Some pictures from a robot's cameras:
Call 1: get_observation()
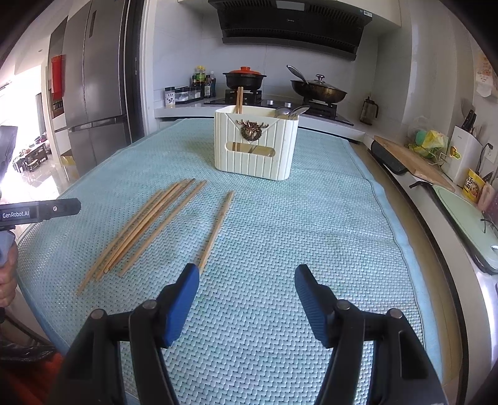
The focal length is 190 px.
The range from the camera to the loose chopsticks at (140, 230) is 24.7 centimeters.
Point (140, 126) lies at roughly 81.2 centimeters from the camera.
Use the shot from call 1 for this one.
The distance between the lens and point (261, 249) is 24.2 centimeters.
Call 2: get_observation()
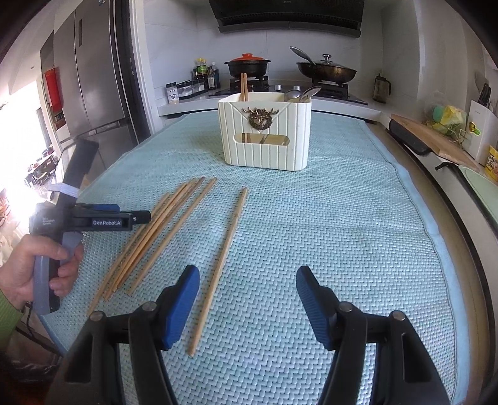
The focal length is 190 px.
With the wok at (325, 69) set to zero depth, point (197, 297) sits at -52.7 centimeters.
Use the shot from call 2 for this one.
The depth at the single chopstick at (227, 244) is 21.9 centimeters.
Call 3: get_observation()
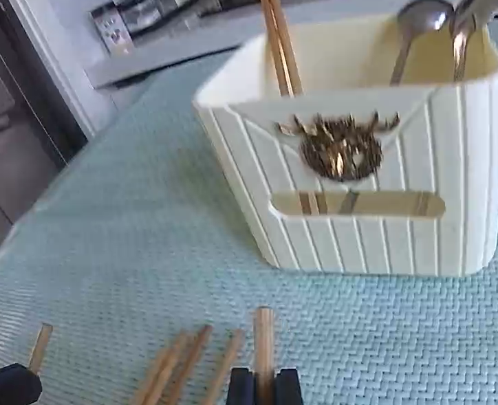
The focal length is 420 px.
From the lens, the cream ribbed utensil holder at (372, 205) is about 22.1 centimeters away.
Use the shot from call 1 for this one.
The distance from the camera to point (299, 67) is 97.3 centimeters.
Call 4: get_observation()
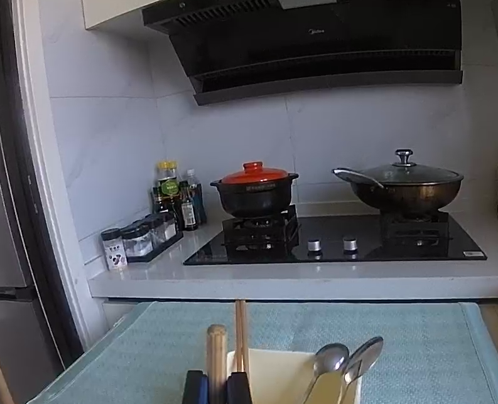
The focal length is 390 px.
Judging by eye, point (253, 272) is 86.9 centimeters from the camera.
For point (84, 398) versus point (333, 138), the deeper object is point (333, 138).
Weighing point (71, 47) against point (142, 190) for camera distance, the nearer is point (71, 47).
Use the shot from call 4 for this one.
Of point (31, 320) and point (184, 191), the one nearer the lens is point (31, 320).
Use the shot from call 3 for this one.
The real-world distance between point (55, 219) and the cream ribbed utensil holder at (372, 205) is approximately 39.3 centimeters.
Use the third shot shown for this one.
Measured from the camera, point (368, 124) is 18.7 centimeters away.
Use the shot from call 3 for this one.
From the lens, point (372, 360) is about 20.9 centimeters away.
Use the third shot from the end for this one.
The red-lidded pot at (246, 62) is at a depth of 81.1 centimeters.
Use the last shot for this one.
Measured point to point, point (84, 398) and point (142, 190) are 82.8 centimeters apart.
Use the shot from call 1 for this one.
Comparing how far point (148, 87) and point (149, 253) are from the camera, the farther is point (148, 87).
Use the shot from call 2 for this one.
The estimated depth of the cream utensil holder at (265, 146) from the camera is 32.6 centimeters.
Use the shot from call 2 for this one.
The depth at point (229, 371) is 11.4 centimeters.
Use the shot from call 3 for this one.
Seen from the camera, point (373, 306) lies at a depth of 23.9 centimeters.
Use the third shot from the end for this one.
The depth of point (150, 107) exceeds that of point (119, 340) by 73.0 centimeters.
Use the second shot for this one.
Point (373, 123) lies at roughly 64.0 centimeters from the camera.
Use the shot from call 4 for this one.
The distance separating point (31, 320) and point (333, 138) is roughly 113.7 centimeters.
